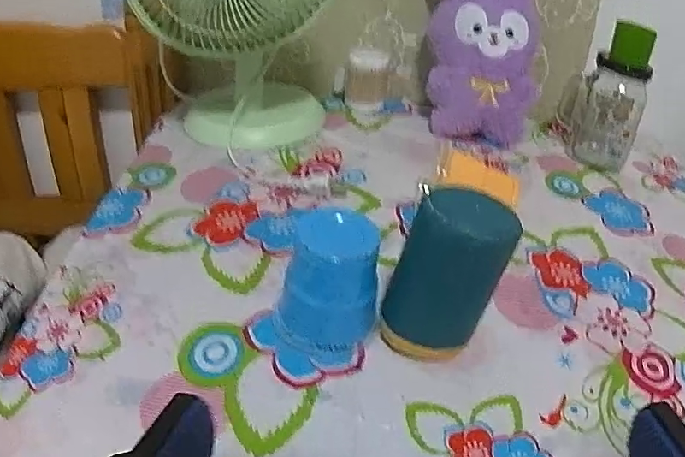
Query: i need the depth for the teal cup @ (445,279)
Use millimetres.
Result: About 309 mm
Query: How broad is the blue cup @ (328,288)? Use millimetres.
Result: About 58 mm
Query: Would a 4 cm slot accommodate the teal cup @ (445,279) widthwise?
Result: No
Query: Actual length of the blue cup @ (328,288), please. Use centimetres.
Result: About 9.7 cm
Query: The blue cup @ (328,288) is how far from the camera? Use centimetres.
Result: About 31.4 cm
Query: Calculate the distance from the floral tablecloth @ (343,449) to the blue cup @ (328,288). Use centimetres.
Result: About 9.7 cm
